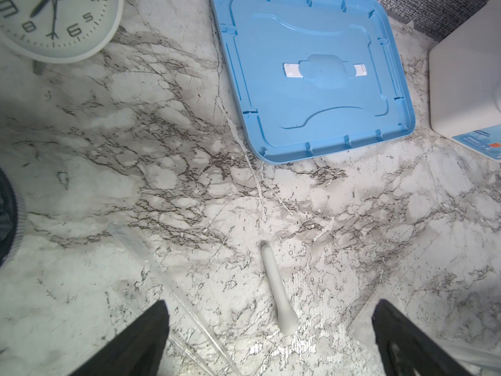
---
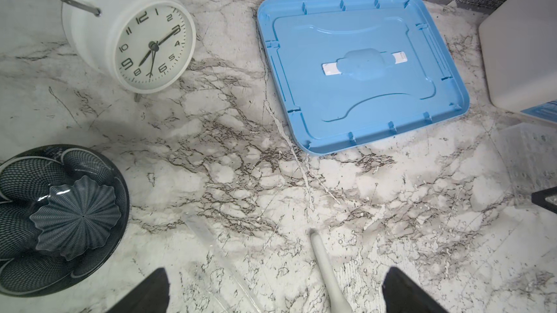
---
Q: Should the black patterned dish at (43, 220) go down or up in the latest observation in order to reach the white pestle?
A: down
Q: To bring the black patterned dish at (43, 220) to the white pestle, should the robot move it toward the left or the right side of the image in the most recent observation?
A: right
